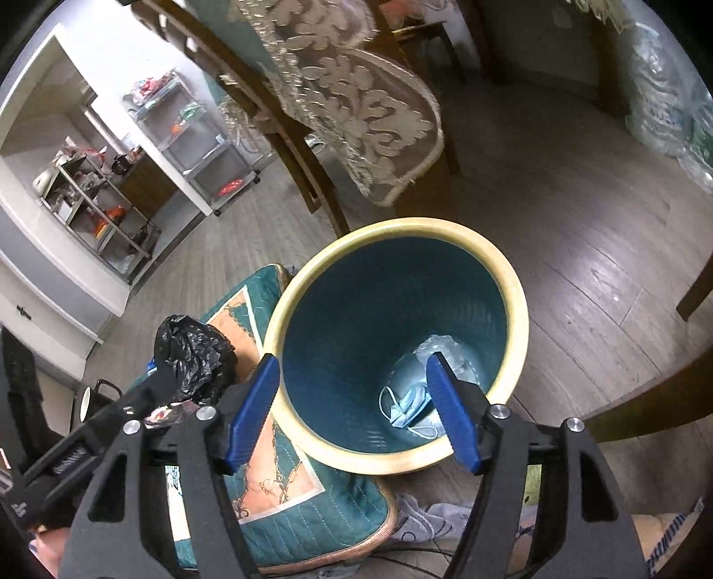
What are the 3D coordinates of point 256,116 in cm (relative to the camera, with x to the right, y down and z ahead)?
(-27.1, -49.2, 61.7)

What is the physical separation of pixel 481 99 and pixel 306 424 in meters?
1.384

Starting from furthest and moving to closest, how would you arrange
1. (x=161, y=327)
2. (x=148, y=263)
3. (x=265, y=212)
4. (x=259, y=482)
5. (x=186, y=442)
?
(x=148, y=263)
(x=265, y=212)
(x=161, y=327)
(x=259, y=482)
(x=186, y=442)

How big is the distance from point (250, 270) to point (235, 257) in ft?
0.567

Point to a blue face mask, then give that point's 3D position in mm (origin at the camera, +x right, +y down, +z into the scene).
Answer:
[408,408], at (88, 184, 402)

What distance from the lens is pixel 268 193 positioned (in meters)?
1.242

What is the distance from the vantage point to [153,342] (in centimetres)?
102.8

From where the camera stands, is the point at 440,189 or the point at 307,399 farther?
the point at 440,189

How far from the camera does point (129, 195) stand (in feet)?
7.868

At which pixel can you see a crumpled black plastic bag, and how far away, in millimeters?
[194,356], 292 millimeters

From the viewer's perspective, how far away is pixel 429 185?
0.298 m

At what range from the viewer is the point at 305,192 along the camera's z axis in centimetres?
88.9

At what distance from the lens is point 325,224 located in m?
0.852

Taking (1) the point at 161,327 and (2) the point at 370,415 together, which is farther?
(2) the point at 370,415

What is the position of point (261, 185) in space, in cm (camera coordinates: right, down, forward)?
(-50.1, -58.4, 136.8)

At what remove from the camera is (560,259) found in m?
0.440

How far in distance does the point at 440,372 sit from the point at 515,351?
0.110m

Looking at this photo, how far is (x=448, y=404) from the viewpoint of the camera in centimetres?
8.8

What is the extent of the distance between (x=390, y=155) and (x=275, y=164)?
1473 millimetres
